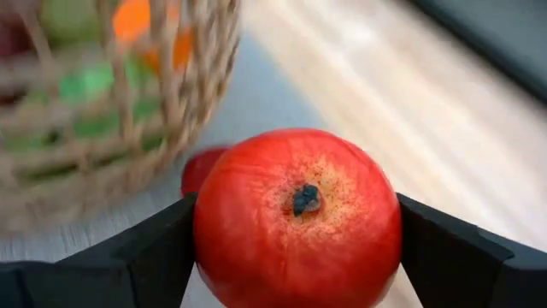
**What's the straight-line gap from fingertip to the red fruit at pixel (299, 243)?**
33 millimetres.

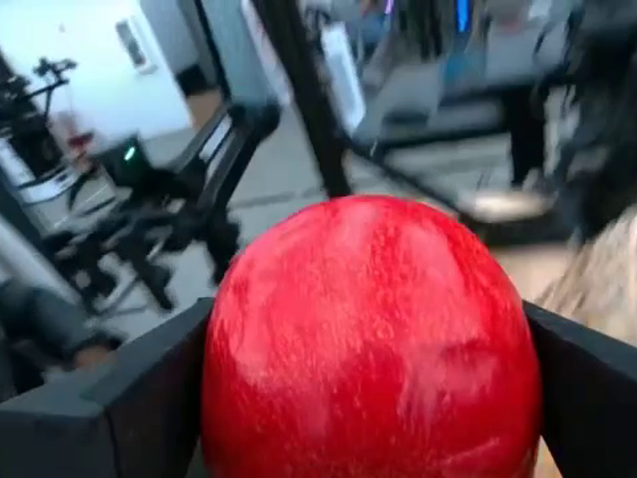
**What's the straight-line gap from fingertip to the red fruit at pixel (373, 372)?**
38 millimetres.

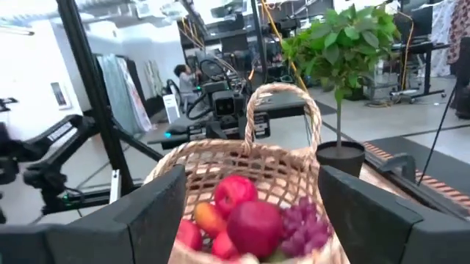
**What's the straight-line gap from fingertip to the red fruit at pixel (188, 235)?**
356 millimetres.

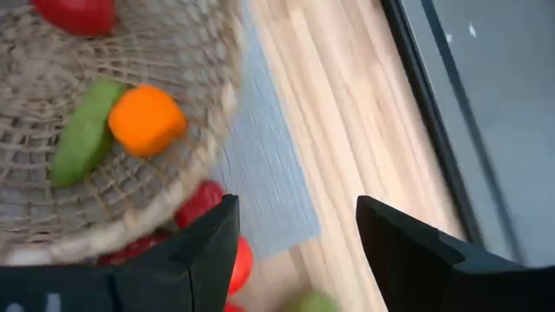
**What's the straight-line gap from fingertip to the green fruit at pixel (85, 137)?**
276 millimetres.

